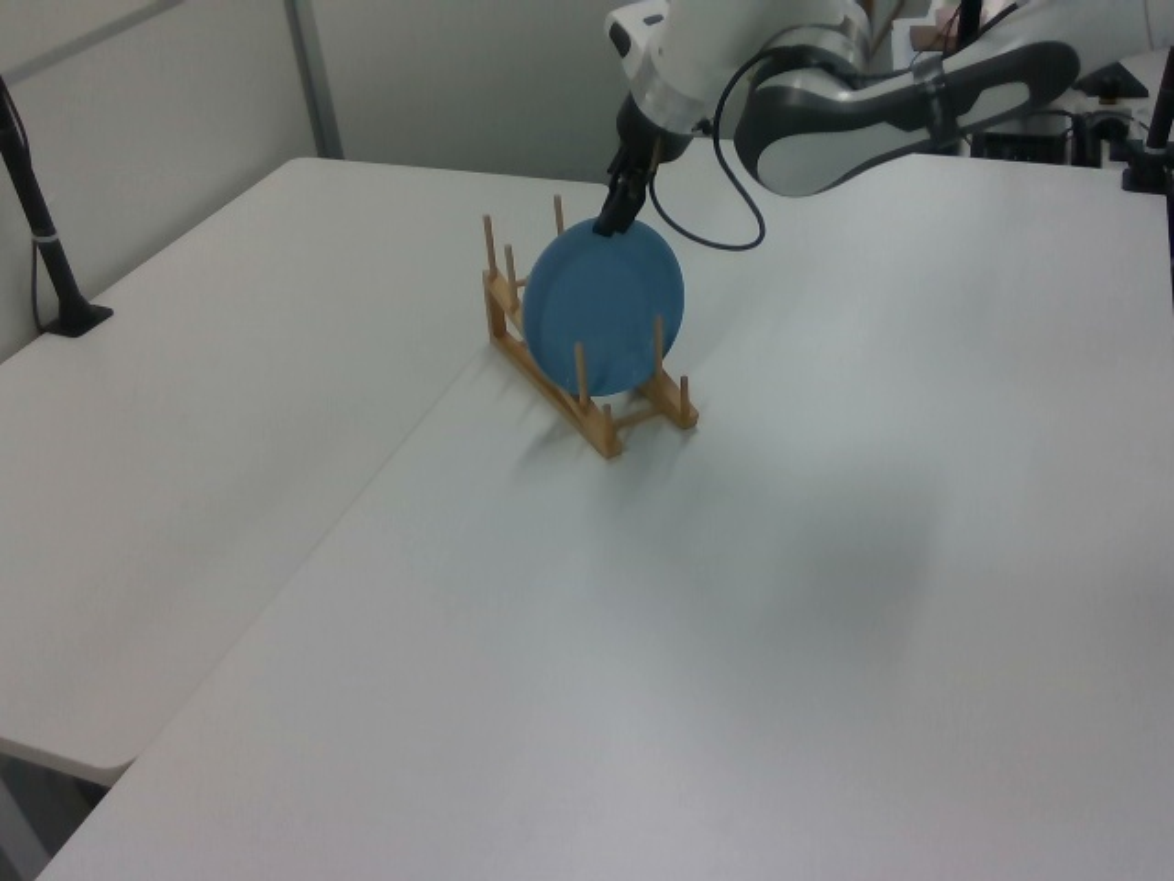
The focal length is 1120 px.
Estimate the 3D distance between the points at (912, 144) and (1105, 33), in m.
0.151
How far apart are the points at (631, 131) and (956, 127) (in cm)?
30.7
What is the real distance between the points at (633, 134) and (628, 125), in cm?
1.0
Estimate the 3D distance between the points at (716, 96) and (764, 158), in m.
0.106
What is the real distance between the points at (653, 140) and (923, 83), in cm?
27.3
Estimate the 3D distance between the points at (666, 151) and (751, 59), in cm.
13.6
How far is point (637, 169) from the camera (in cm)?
107.8
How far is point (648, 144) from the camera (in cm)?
104.3
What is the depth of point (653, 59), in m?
0.971
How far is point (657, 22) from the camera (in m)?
1.013
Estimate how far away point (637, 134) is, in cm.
104.0
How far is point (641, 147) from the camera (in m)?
1.050
